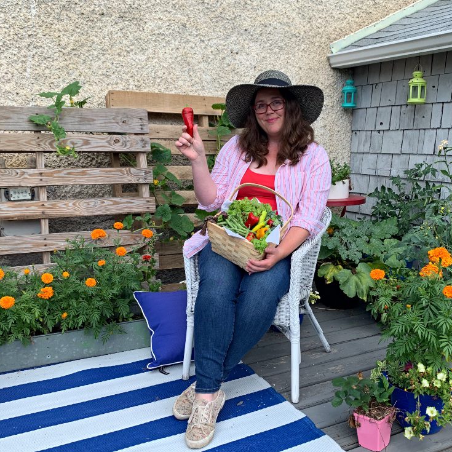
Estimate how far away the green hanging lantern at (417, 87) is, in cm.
319.7
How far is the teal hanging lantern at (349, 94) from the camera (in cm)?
371.5
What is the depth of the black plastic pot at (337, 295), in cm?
309.6
